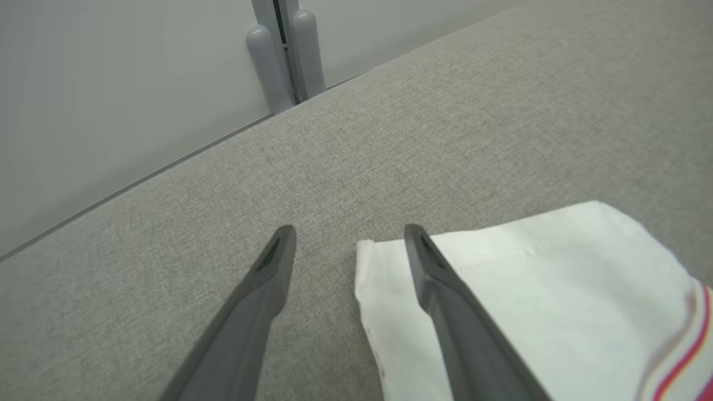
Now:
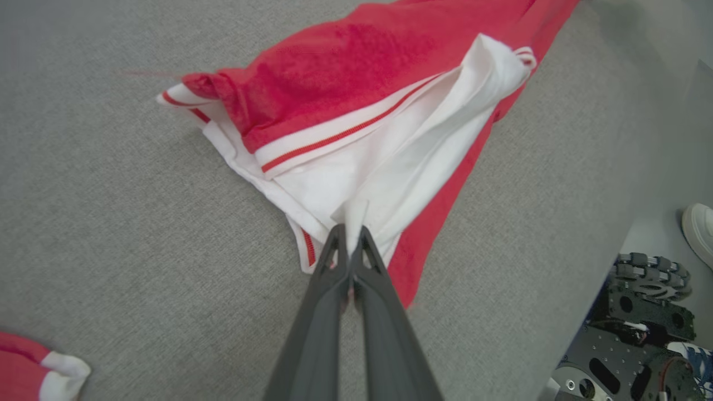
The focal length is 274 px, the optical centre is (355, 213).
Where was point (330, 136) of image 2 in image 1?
out of view
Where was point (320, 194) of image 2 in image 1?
out of view
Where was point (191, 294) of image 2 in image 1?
out of view
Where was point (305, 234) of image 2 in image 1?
out of view
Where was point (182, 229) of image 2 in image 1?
out of view
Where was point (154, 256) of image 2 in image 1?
out of view
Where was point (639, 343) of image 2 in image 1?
out of view
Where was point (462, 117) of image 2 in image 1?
out of view
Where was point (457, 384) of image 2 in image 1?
out of view
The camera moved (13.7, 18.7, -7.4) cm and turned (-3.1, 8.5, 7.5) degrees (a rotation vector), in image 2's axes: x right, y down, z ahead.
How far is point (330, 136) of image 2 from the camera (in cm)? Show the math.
Same point in image 1: out of view, so can't triangulate
Depth ≈ 15.6 cm
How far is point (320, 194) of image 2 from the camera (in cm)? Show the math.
Same point in image 1: out of view, so can't triangulate
Depth ≈ 14.7 cm
